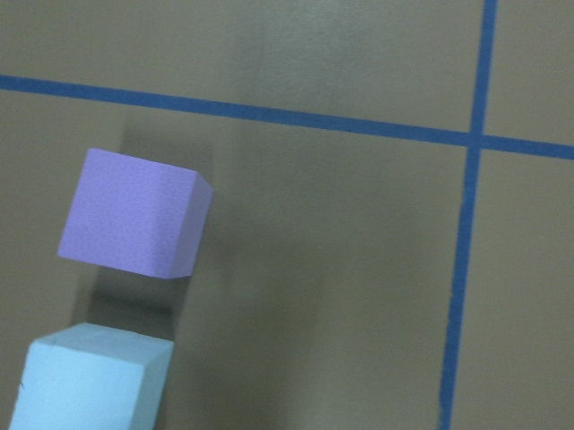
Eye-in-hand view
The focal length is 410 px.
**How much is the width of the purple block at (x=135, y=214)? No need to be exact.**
7 cm

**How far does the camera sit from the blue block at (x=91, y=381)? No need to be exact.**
21 cm

